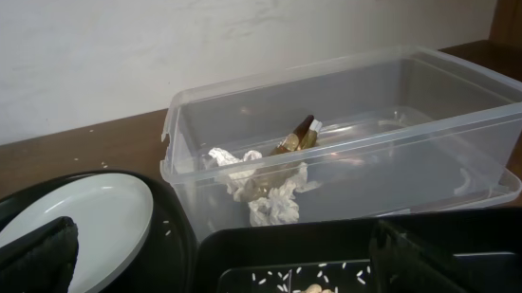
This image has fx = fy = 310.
how much further forward from fingertips to the plate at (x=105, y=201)
About 242mm.
How far do I shift left or right to line up with the plate?
Left: 151mm.
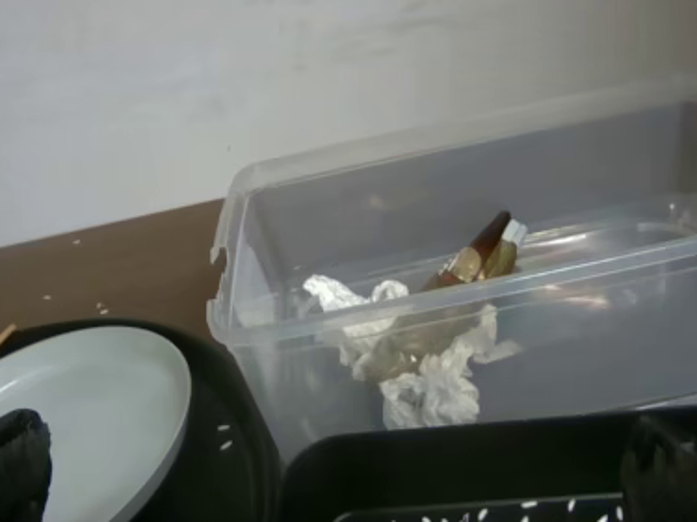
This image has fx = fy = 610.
how much further forward from fingertips to the plate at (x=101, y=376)
About 243mm.
How far do I shift left or right to line up with the plate?
Left: 153mm.
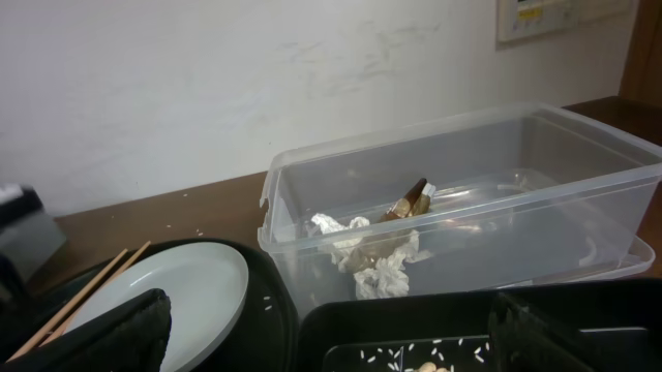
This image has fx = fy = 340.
how much further forward from fingertips to the plate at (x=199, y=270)
About 245mm.
How far do I shift left or right to line up with the plate?
Left: 154mm.
